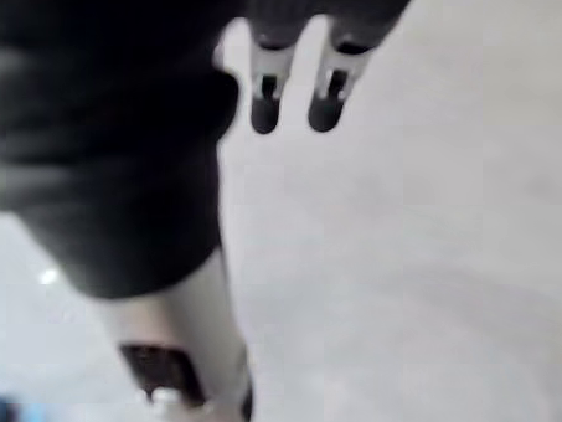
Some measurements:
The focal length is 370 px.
So which is further, the spot at (446, 272) or the spot at (184, 327)? The spot at (446, 272)
Depth order question: does the spot at (527, 364) come after the spot at (16, 346) going away from the camera? Reply YES or NO. YES
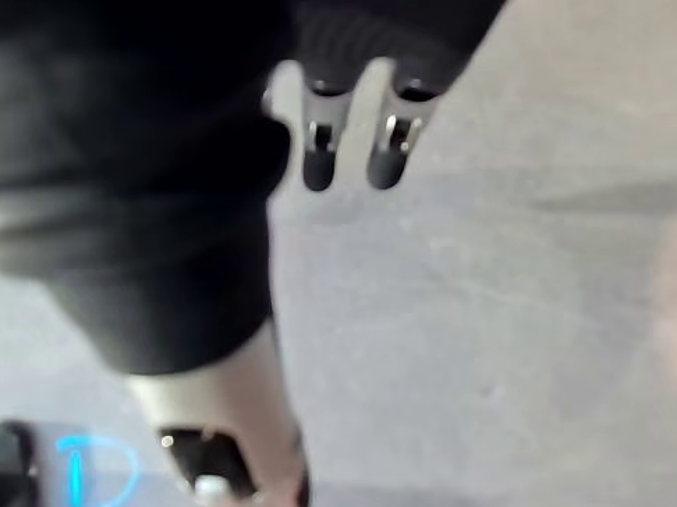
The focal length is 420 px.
So which is further, the spot at (358, 486) or the spot at (392, 109)? The spot at (358, 486)
